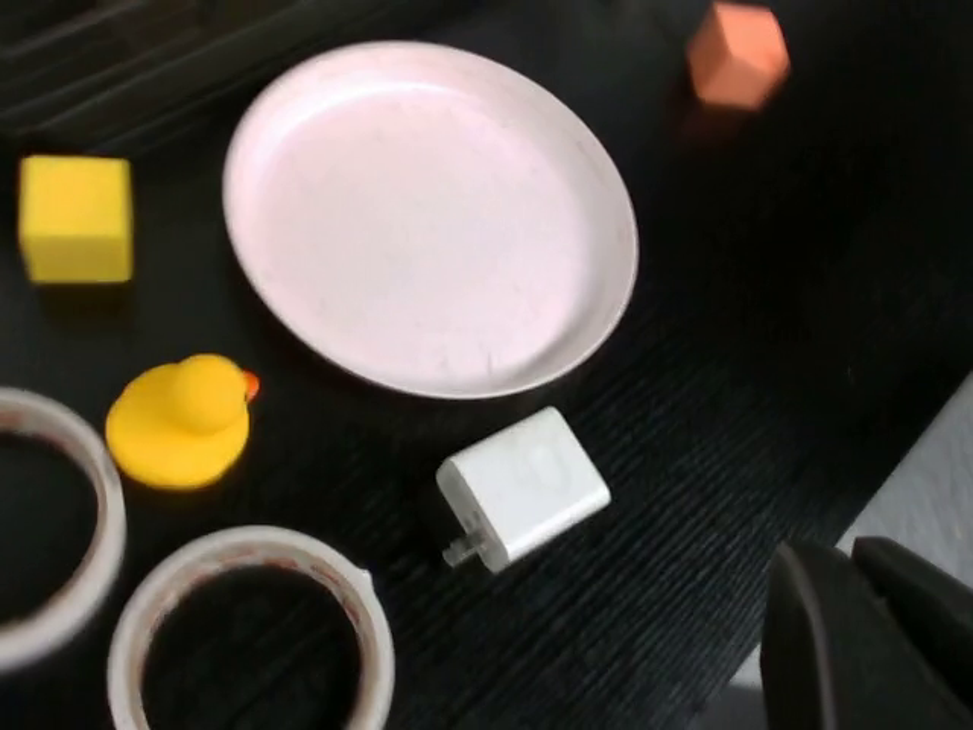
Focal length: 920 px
[request] The white charger width (inches)? Reply in plain English.
[reply] To fit around the white charger, the fingers should spread 2.3 inches.
[request] How far does the camera sit from the white charger (inches)? Reply in plain English.
[reply] The white charger appears at a camera distance of 14.0 inches.
